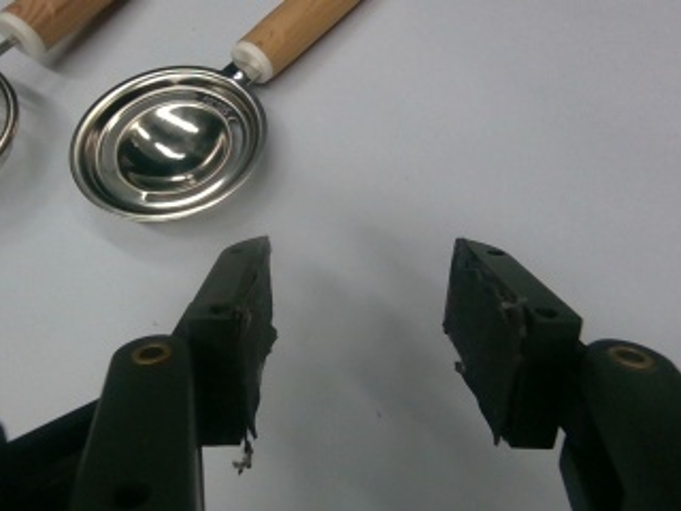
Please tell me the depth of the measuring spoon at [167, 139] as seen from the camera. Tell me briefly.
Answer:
Roughly 17.4 centimetres from the viewpoint.
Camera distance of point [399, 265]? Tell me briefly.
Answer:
Around 16.7 centimetres.
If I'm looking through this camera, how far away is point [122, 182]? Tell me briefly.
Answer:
16.6 centimetres or so.
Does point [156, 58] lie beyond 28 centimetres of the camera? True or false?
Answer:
false
